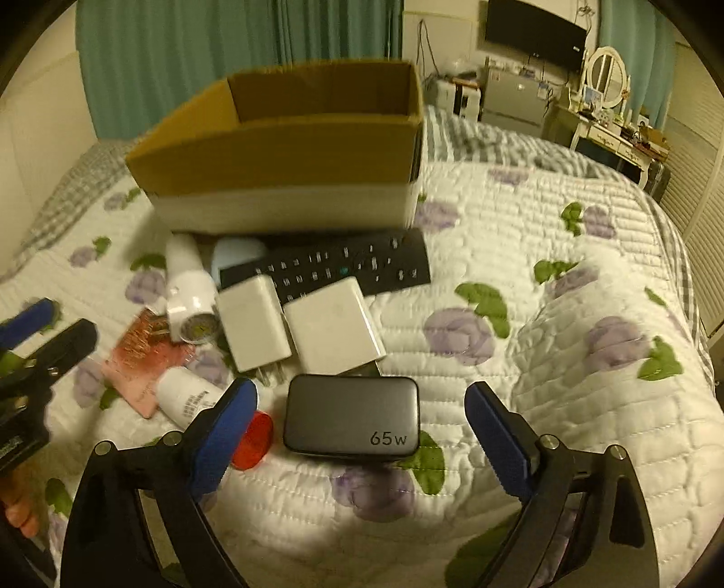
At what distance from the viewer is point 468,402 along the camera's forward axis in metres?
0.103

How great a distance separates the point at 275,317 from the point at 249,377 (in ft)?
0.152

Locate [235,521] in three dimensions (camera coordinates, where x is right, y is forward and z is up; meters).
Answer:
(-0.068, 0.104, -0.117)

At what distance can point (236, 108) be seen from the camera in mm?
253

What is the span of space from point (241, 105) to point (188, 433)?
345 mm

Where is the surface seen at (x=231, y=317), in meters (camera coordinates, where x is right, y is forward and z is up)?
(-0.081, 0.161, -0.009)

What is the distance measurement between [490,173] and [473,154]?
0.142 feet

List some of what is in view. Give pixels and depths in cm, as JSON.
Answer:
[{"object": "grey charger", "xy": [350, 418], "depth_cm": 12.4}, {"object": "box", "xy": [289, 149], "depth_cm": 13.4}]

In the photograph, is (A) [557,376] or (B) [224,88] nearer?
(A) [557,376]

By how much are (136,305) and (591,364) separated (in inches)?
13.24

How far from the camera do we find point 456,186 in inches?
9.79

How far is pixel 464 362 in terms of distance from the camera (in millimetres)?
160

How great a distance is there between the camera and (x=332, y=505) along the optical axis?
0.115 meters

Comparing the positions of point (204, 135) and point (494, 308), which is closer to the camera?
point (204, 135)

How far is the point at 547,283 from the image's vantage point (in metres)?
0.192

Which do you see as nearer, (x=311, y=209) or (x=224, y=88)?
(x=311, y=209)

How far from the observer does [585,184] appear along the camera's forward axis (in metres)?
0.224

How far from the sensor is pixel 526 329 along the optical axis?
0.556 feet
